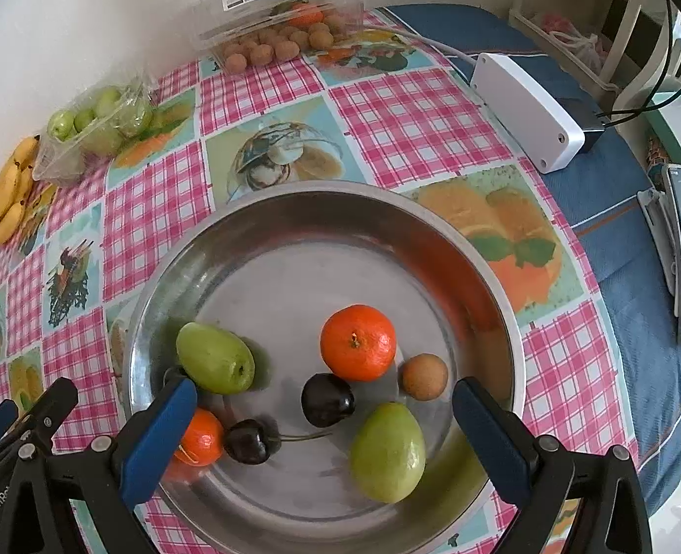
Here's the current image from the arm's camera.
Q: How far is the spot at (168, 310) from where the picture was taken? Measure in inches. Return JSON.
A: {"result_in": 6.8}
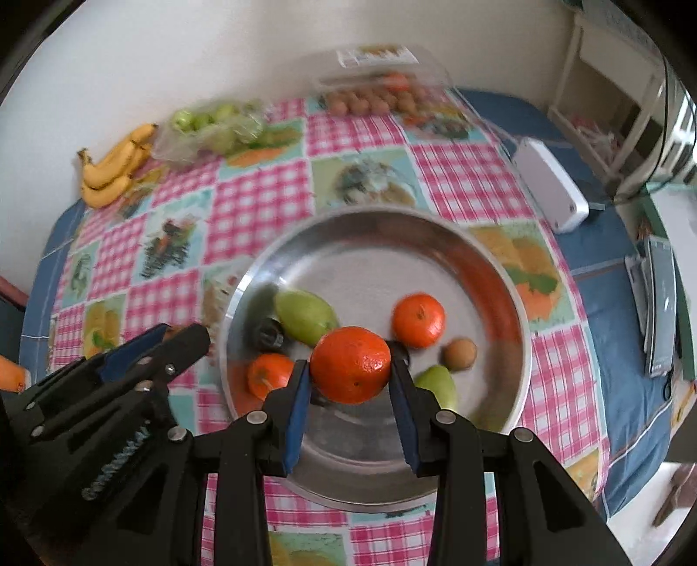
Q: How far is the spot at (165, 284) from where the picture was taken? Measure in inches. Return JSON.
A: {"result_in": 9.7}
